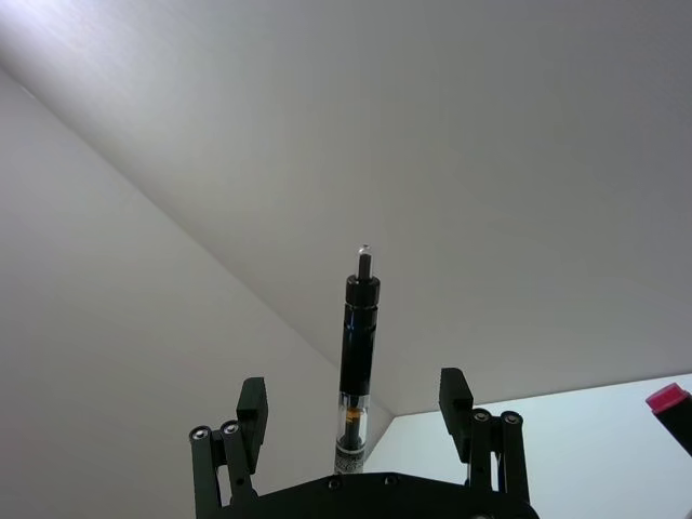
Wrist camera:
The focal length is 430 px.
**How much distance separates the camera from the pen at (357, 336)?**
Approximately 5.7 inches

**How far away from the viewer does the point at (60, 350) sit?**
Approximately 30.2 inches

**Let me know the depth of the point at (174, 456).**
Approximately 30.3 inches

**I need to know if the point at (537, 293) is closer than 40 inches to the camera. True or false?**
True

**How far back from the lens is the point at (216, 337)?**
Approximately 34.2 inches

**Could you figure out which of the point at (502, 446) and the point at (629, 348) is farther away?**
The point at (629, 348)

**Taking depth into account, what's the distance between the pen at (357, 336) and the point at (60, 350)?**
Approximately 32.3 inches

